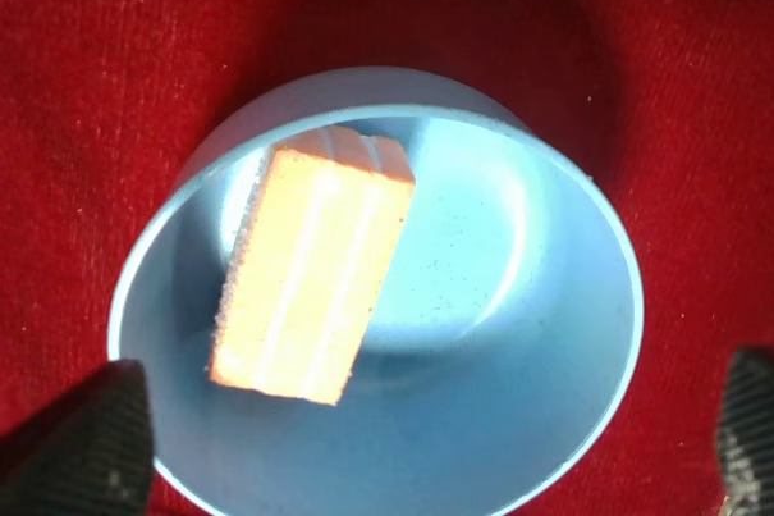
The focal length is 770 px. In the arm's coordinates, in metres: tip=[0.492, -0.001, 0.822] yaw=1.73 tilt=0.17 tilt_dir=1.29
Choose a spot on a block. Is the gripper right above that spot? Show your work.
Block: at (314, 266)
Going straight down, the gripper lands at: (386, 218)
Error right in the picture: about -0.017 m
Error up in the picture: about -0.011 m
Picture right, in the arm's axes = (cos(yaw), sin(yaw)) = (cos(1.73), sin(1.73)) = (-0.159, 0.987)
Picture up, in the arm's axes = (-sin(yaw), cos(yaw)) = (-0.987, -0.159)
Move = error right * picture right + error up * picture up = -0.017 * (-0.159, 0.987) + (-0.011) * (-0.987, -0.159) = (0.014, -0.015) m
Target = tip + move = (0.492, -0.001) + (0.014, -0.015) = (0.506, -0.016) m
Distance to move = sqrt(0.014^2 + (-0.015)^2) = 0.021 m
Lined up (within 0.02 m)? 0.021 >= 0.02, so no
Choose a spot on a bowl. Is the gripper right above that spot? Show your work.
Bowl: at (601, 287)
Going straight down, the gripper lands at: (386, 218)
Error right in the picture: about 0.051 m
Error up in the picture: about -0.018 m
Picture right, in the arm's axes = (cos(yaw), sin(yaw)) = (cos(1.73), sin(1.73)) = (-0.159, 0.987)
Picture up, in the arm's axes = (-sin(yaw), cos(yaw)) = (-0.987, -0.159)
Move = error right * picture right + error up * picture up = 0.051 * (-0.159, 0.987) + (-0.018) * (-0.987, -0.159) = (0.010, 0.053) m
Target = tip + move = (0.492, -0.001) + (0.010, 0.053) = (0.502, 0.052) m
Distance to move = sqrt(0.010^2 + 0.053^2) = 0.054 m
Lined up (within 0.02 m)? 0.054 >= 0.02, so no
